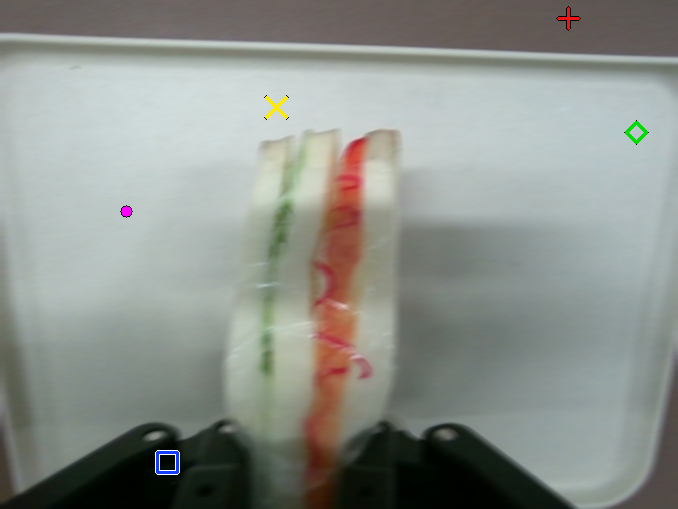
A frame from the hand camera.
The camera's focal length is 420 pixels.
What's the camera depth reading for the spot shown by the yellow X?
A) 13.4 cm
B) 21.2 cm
B
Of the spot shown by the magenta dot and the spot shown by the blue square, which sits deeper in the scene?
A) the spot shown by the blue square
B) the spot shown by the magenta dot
B
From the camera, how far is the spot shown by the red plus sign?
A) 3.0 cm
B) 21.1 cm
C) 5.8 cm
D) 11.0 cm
B
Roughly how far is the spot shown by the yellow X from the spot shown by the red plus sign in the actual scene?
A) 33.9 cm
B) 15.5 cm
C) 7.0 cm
B
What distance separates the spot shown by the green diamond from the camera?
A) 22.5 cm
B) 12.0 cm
A
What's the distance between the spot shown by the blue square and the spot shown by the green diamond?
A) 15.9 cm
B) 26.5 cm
B
